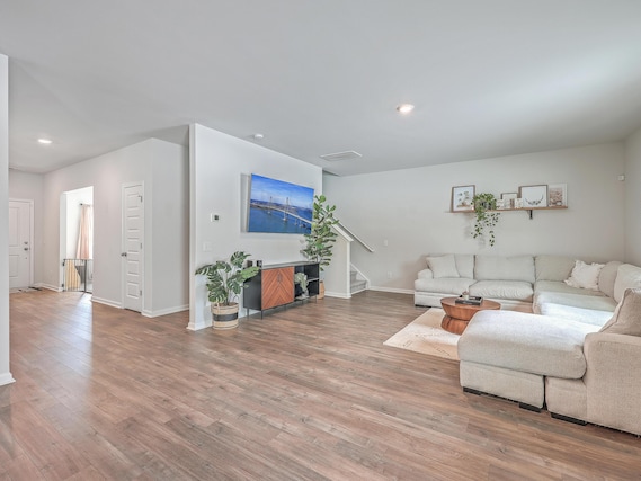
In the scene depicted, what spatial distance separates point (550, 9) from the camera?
186 centimetres

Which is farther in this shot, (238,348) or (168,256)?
(168,256)

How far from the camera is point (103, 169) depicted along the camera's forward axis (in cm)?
568

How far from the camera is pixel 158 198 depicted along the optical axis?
4.80 meters

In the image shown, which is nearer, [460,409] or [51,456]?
[51,456]

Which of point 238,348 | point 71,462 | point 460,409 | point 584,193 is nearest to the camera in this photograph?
point 71,462

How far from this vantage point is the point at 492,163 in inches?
218

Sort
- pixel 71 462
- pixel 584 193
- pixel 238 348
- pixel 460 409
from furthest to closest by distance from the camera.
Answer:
pixel 584 193 → pixel 238 348 → pixel 460 409 → pixel 71 462

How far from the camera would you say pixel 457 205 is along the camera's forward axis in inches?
230

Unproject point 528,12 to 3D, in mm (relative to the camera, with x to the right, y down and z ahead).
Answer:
(1337, -1456, 1897)

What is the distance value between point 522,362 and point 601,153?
4632 millimetres

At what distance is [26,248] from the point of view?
731cm

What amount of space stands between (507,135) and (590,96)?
125 cm

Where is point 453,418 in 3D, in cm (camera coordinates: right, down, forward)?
(89, 119, 201)

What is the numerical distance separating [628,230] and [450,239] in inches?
102

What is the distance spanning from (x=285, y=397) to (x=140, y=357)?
1706 mm

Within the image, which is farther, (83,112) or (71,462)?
(83,112)

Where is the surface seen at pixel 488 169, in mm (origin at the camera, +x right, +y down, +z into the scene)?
(3154, -1328, 5584)

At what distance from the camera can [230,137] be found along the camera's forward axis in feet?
14.8

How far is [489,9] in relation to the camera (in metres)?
1.88

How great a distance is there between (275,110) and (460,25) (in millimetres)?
2093

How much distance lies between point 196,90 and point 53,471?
305 cm

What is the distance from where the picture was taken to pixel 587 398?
187 centimetres
